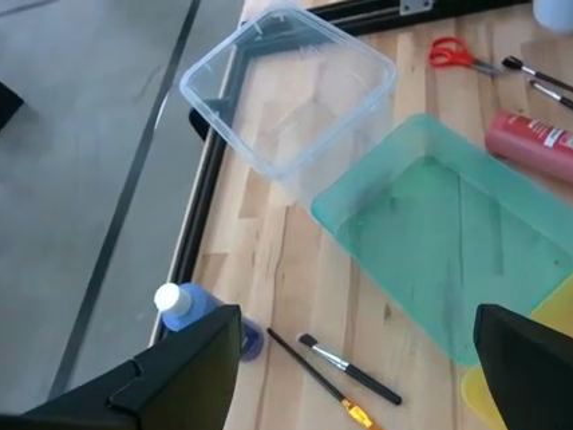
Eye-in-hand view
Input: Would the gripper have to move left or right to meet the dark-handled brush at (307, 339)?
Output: left
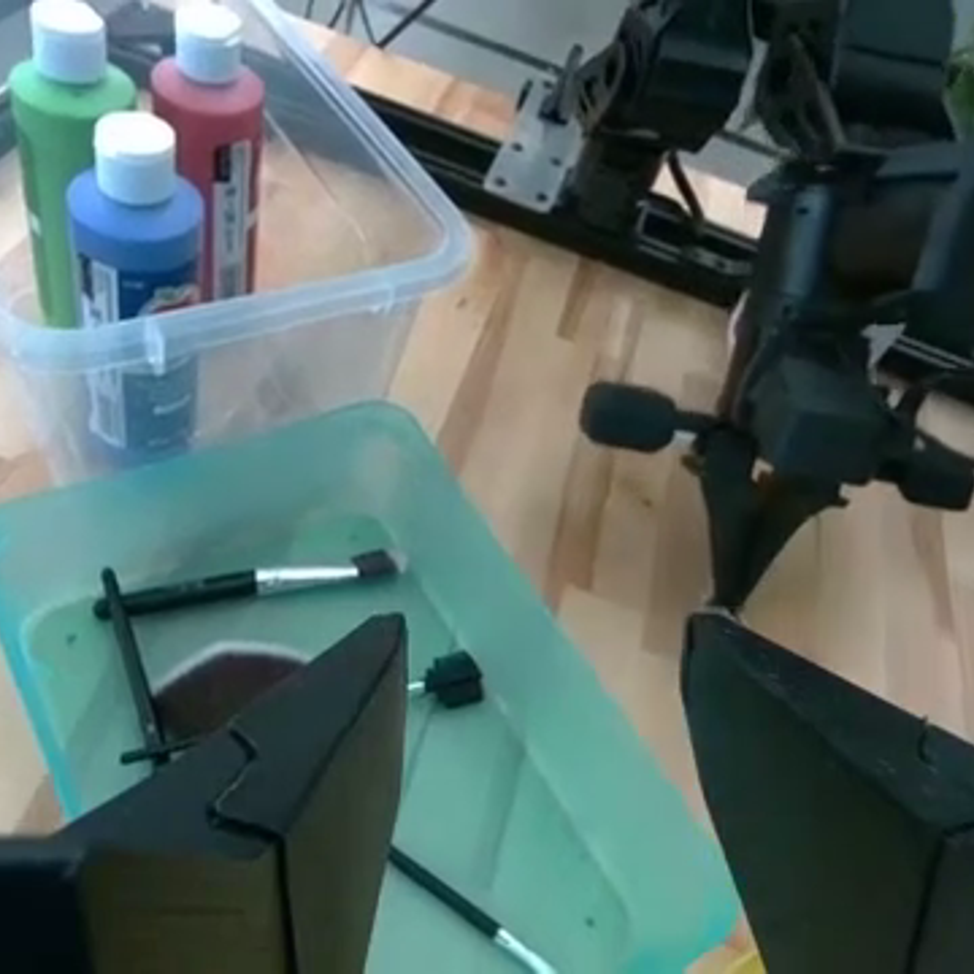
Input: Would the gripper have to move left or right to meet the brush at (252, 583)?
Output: left
